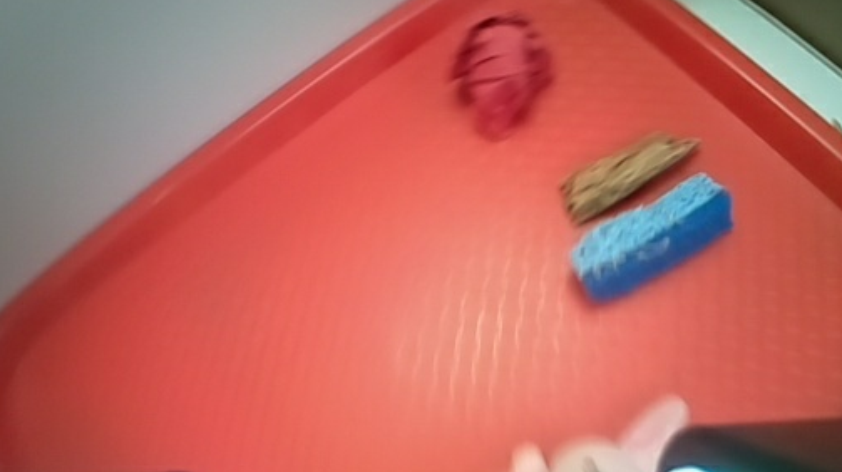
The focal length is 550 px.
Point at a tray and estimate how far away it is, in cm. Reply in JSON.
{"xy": [338, 310], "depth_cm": 25.2}
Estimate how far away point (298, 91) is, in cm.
27.4
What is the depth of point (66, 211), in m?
0.269
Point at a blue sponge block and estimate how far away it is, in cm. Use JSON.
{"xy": [643, 243], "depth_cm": 22.4}
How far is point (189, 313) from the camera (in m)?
0.263
